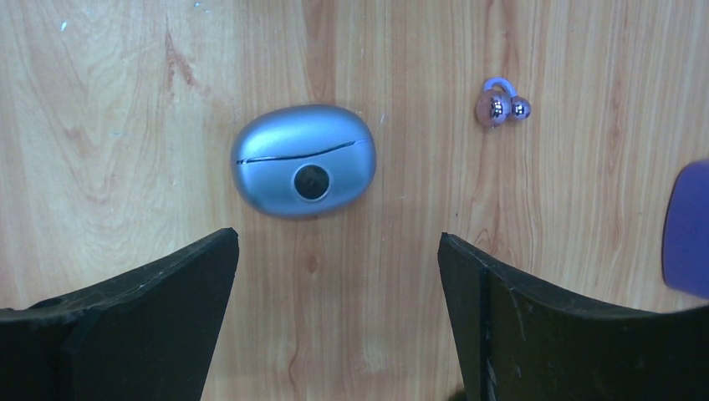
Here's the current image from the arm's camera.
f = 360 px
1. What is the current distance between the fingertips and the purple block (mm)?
It measures 228 millimeters.
